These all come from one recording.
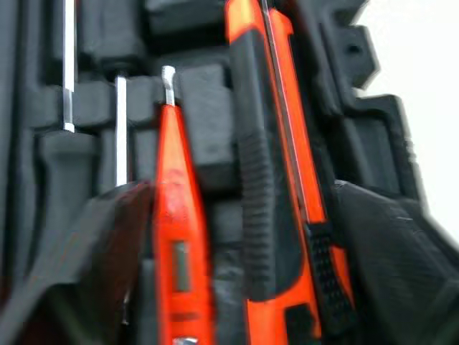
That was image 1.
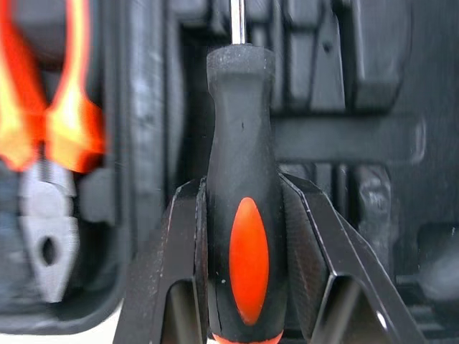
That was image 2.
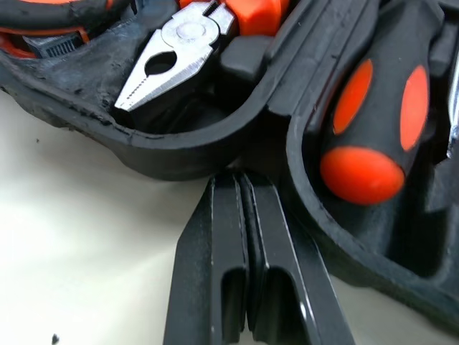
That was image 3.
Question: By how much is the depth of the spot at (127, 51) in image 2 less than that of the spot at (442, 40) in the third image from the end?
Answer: 1.4 inches.

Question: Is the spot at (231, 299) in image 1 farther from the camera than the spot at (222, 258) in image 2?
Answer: Yep.

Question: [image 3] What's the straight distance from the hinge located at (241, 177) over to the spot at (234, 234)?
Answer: 0.9 inches.

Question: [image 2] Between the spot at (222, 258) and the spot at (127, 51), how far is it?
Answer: 3.1 inches.

